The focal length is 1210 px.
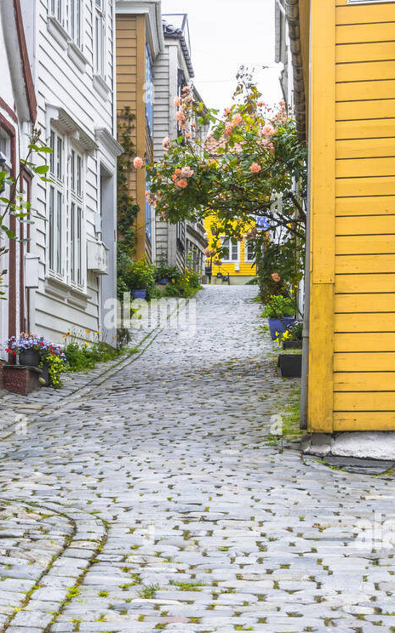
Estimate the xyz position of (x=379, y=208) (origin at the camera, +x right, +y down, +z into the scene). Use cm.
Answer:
(156, -92, 1050)

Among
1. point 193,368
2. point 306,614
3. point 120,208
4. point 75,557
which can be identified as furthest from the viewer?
point 120,208

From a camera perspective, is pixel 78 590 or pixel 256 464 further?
pixel 256 464

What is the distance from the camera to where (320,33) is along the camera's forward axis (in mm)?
10673

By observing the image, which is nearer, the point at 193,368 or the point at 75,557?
the point at 75,557

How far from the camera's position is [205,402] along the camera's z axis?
47.3 feet

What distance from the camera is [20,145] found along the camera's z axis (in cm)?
1636

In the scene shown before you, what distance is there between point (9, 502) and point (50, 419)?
4.89 meters

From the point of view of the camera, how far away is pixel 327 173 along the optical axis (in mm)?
10574

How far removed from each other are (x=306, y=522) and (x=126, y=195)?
74.0ft

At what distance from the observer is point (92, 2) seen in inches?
832

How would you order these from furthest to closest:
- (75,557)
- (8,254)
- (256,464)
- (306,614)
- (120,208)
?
(120,208), (8,254), (256,464), (75,557), (306,614)

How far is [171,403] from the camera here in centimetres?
1437

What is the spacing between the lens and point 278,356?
58.7ft

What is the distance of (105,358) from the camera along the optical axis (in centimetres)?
1963

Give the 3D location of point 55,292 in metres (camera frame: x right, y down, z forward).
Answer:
(-2.11, -0.36, 17.97)

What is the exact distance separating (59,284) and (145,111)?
49.9 feet

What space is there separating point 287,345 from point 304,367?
7.71 m

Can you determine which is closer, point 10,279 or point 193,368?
point 10,279

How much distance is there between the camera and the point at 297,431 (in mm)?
11909

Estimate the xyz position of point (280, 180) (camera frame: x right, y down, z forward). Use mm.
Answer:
(1158, -1897, 17081)

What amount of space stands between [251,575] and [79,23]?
15.0 m

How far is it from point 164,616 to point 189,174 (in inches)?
478
